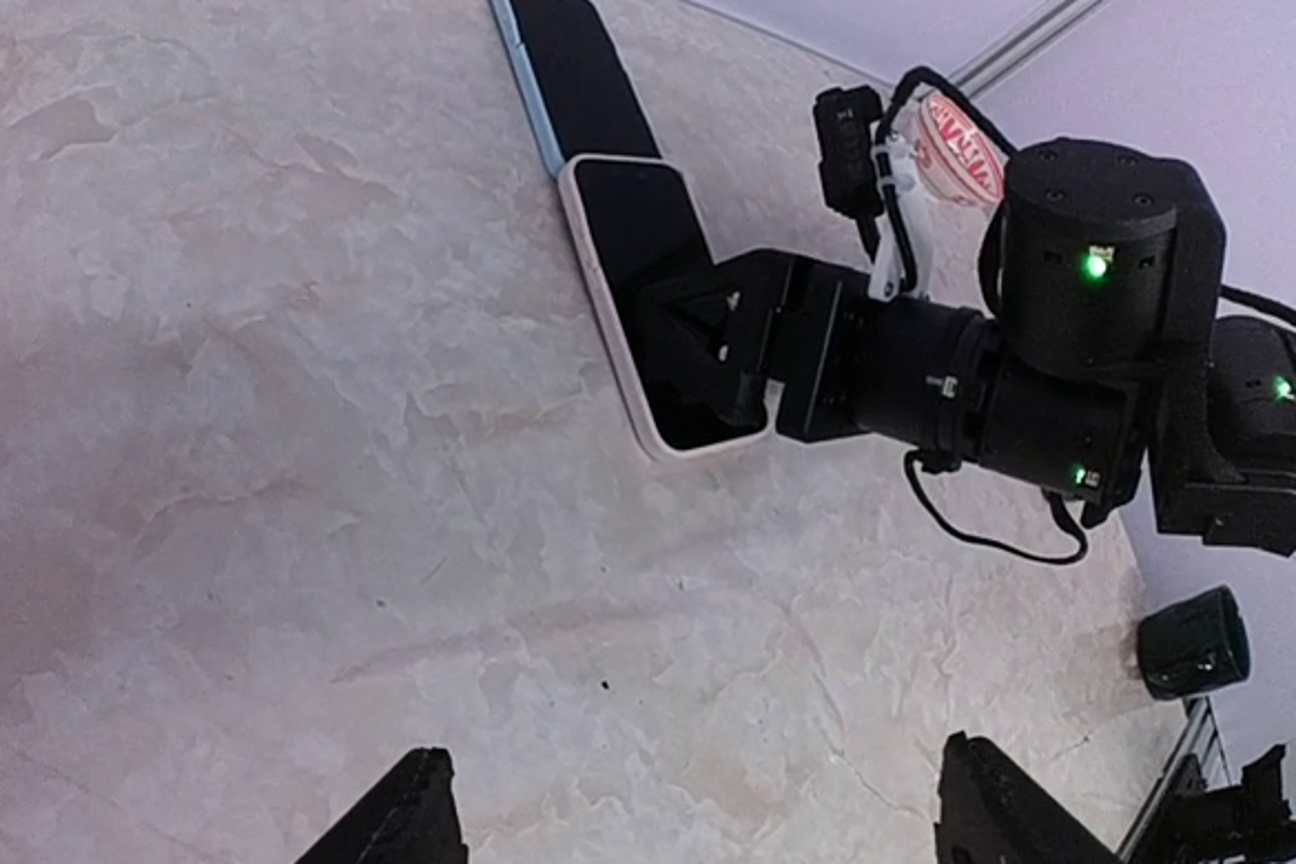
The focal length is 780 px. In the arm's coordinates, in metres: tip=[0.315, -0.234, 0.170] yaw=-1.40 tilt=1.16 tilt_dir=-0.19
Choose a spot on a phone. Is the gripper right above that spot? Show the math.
Phone: at (577, 87)
Going straight down, the gripper lands at: (366, 802)
Offset right in the picture ~ 0.039 m
Offset up in the picture ~ 0.345 m
Picture right, in the arm's axes = (cos(yaw), sin(yaw)) = (cos(-1.40), sin(-1.40)) = (0.170, -0.985)
Picture up, in the arm's axes = (-sin(yaw), cos(yaw)) = (0.985, 0.170)
Move = offset right * picture right + offset up * picture up = 0.039 * (0.170, -0.985) + 0.345 * (0.985, 0.170) = (0.346, 0.020) m
Target = tip + move = (0.315, -0.234) + (0.346, 0.020) = (0.661, -0.214) m
Distance to move = sqrt(0.346**2 + 0.020**2) = 0.347 m
Lined up (within 0.02 m)? 0.347 >= 0.02, so no
